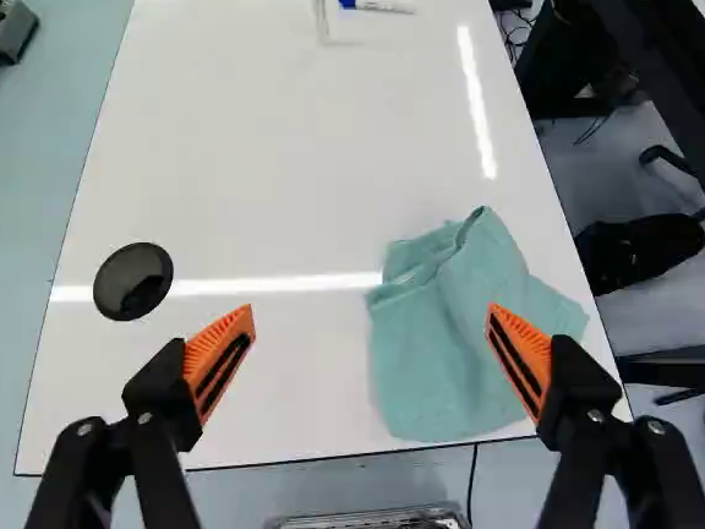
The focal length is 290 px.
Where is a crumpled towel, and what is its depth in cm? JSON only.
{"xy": [448, 350], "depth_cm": 27.5}
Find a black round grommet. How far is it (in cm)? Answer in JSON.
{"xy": [134, 282], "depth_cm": 32.5}
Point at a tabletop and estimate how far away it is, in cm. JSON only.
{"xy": [246, 136], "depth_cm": 39.0}
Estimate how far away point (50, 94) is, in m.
1.399
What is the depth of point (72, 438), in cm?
9.5
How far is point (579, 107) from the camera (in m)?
1.346
